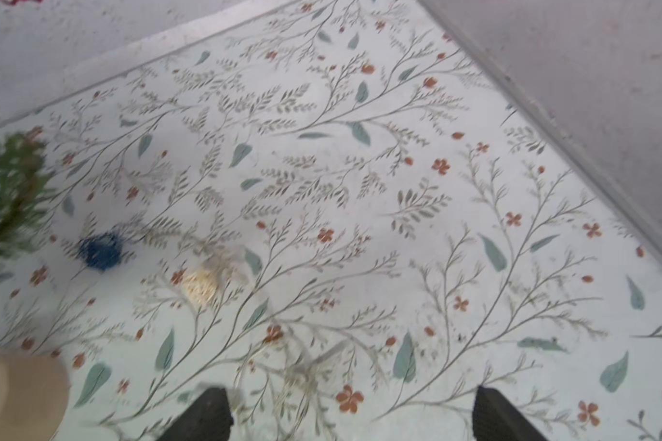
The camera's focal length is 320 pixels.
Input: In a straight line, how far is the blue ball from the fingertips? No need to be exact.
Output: 12 inches.
